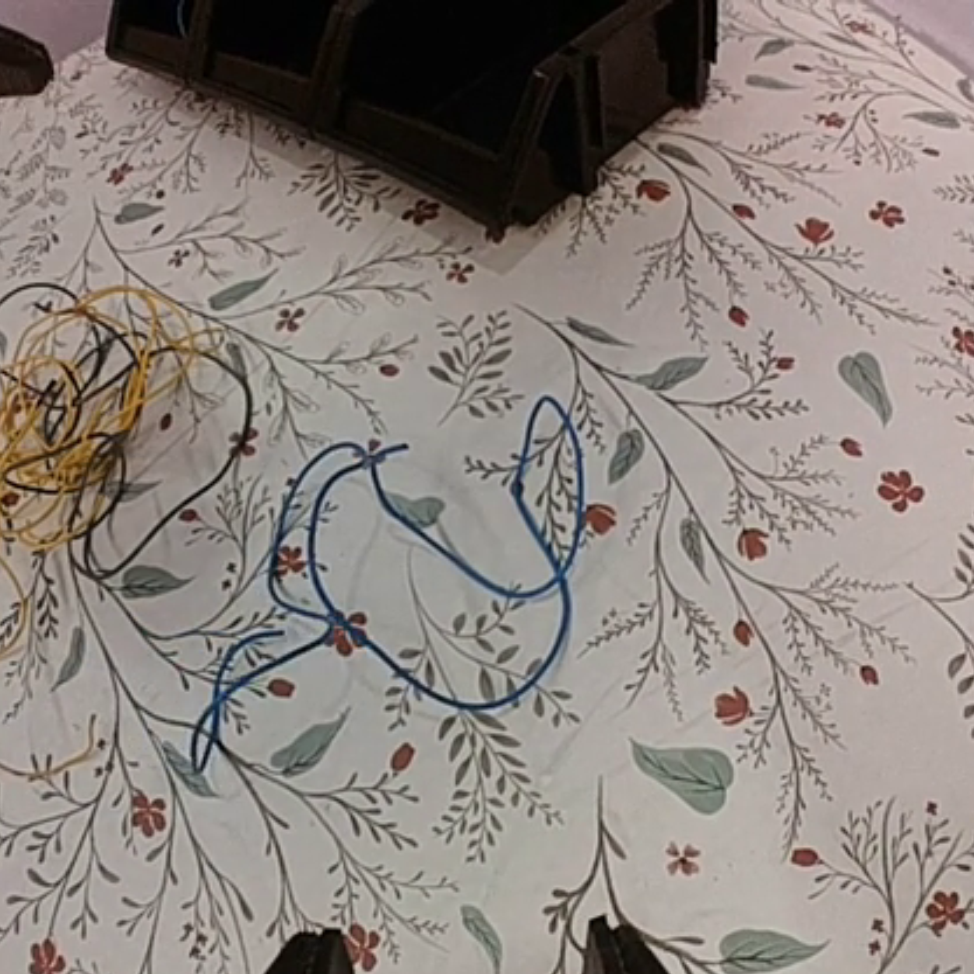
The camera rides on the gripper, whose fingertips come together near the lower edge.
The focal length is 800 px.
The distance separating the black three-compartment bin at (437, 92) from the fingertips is 15.5 in.
